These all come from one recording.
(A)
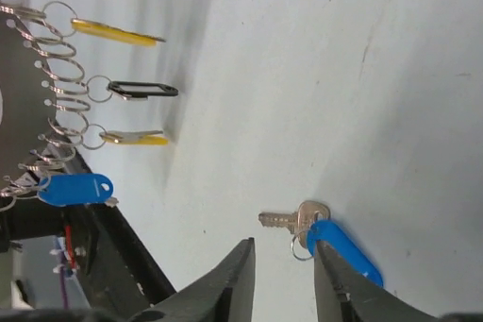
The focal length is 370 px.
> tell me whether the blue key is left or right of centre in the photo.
left
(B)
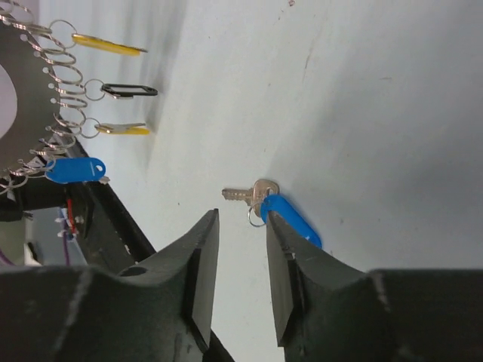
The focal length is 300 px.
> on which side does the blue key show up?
left
